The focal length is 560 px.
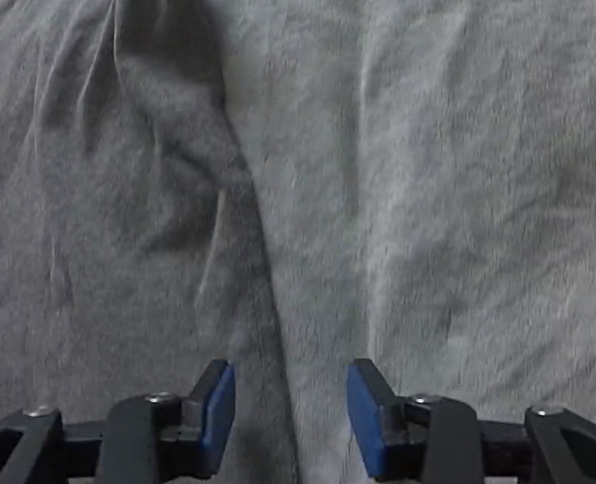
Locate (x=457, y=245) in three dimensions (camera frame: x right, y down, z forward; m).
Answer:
(0.045, 0.001, 0.153)

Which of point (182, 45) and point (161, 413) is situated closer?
point (161, 413)

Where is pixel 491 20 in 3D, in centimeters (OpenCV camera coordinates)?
(6.2, -7.1, 16.3)

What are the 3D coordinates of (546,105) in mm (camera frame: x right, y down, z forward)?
(73, -40, 148)

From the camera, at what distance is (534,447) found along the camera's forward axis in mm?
80

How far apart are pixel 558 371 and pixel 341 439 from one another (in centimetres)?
6.5

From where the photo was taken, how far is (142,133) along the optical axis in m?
0.225

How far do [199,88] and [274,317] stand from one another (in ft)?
0.317

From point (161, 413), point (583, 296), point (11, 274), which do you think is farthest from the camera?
point (11, 274)

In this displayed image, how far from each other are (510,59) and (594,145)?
38 millimetres

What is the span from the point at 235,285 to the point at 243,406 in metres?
0.040

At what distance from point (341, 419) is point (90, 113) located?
0.181m

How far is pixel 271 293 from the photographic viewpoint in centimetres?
17.9

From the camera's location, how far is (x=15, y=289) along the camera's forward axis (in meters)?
0.248

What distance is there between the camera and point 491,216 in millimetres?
150

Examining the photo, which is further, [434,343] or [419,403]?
[434,343]

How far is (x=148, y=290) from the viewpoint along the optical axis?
205mm

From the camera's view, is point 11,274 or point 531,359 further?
point 11,274

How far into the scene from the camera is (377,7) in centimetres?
18.6

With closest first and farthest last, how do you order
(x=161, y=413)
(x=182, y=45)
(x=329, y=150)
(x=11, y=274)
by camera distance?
(x=161, y=413) → (x=329, y=150) → (x=182, y=45) → (x=11, y=274)

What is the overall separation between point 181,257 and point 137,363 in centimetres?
4.3

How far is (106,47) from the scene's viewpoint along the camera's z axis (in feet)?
0.812

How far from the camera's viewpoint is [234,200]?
0.191 m
